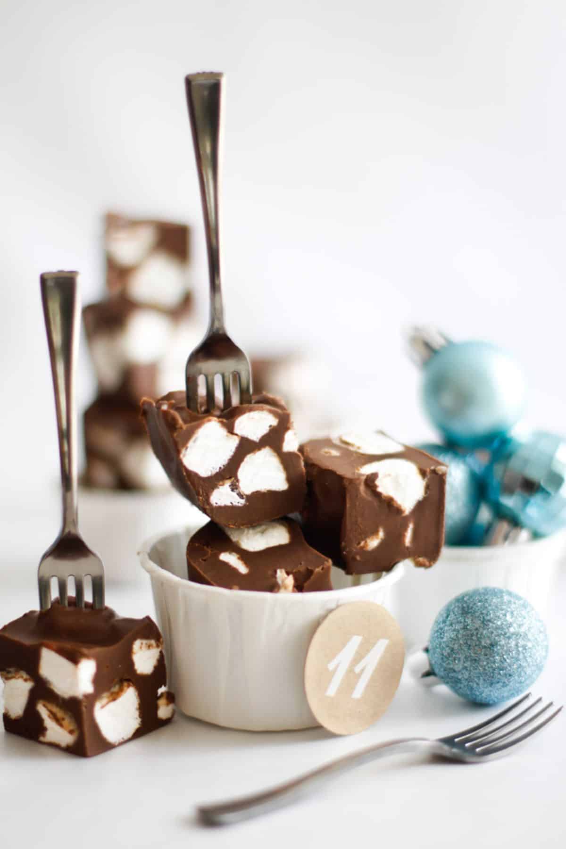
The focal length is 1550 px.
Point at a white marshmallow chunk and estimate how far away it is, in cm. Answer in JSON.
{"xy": [260, 536], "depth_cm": 46.2}
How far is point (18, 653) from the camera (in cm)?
44.1
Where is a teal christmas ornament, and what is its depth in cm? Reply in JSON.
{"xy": [469, 388], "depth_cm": 53.8}
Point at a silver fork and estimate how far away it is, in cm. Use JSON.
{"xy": [65, 411], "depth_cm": 44.8}
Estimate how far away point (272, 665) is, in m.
0.45
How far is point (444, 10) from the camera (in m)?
0.73
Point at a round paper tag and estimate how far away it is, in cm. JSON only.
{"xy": [354, 667], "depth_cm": 45.2}
